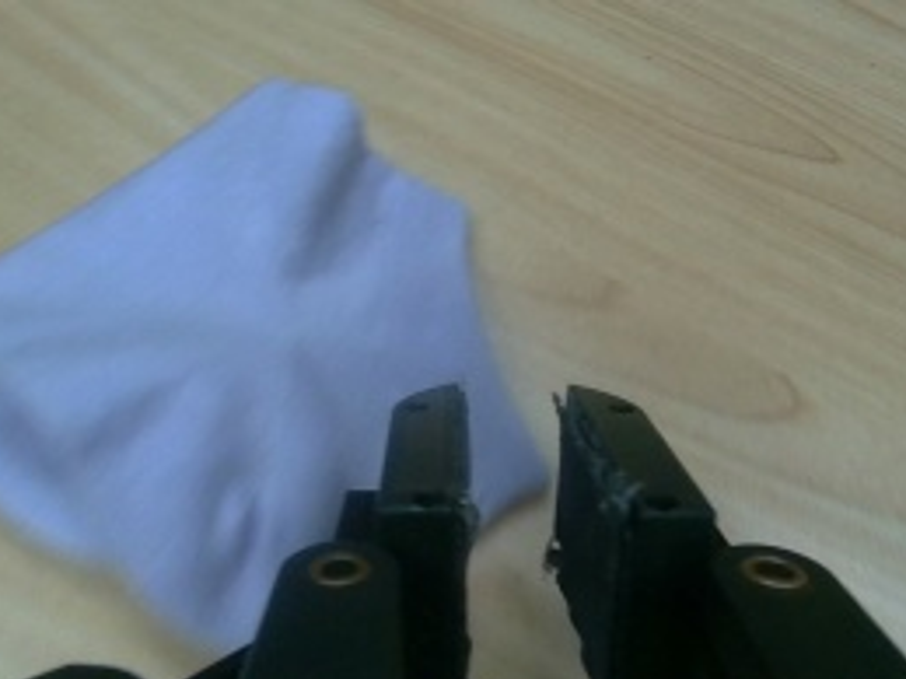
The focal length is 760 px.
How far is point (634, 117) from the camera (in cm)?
17.8
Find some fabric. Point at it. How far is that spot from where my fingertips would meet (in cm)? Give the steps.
Where the fingertips would meet: pixel (495, 478), depth ~ 11.2 cm
Fabric: pixel (173, 358), depth ~ 12.1 cm
Ahead = object depth - fingertip depth = 12.1 - 11.2 = 0.9 cm
Right of the fingertips ~ -5.1 cm
Down from the fingertips ~ -1.8 cm
Straight-line distance = sqrt(ahead**2 + right**2 + down**2) = sqrt(0.9**2 + (-5.1)**2 + (-1.8)**2) = 5.5 cm
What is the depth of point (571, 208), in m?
0.167
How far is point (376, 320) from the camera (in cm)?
13.7
